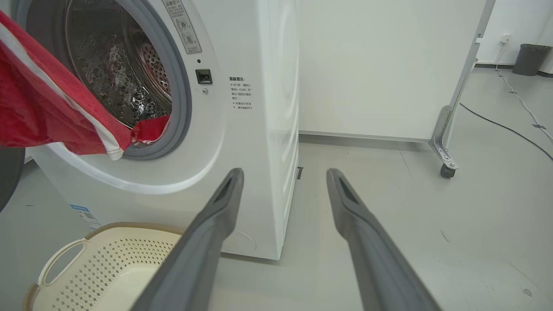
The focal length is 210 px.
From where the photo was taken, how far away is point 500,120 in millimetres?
1200

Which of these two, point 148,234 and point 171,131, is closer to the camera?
point 171,131

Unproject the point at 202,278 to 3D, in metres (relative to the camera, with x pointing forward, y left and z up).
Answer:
(0.056, 0.020, -0.033)

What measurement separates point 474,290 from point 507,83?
2.27 meters

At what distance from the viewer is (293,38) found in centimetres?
47.1

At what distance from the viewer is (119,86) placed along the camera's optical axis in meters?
0.61

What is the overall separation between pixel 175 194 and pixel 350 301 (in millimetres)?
448

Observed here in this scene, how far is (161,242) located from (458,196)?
0.94 m

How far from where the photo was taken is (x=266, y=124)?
1.031 ft

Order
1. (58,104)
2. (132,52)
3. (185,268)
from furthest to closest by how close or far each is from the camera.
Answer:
(132,52)
(58,104)
(185,268)

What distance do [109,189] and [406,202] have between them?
2.827 ft

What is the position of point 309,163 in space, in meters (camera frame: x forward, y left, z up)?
(0.906, -0.142, -0.039)

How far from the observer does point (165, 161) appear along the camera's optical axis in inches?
16.41

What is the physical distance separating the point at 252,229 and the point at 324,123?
648mm

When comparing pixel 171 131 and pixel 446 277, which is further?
pixel 446 277

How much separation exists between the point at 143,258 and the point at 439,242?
0.80 meters

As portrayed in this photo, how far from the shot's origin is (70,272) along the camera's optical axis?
1.359 ft

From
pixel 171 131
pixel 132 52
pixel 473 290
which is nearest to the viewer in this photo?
pixel 171 131

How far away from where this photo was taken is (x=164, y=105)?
0.72m

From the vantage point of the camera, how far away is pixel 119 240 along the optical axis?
49.8cm

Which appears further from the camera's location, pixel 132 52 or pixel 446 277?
pixel 132 52

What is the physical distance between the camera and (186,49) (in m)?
0.29

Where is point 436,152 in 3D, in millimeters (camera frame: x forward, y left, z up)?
(855, -661, 8)
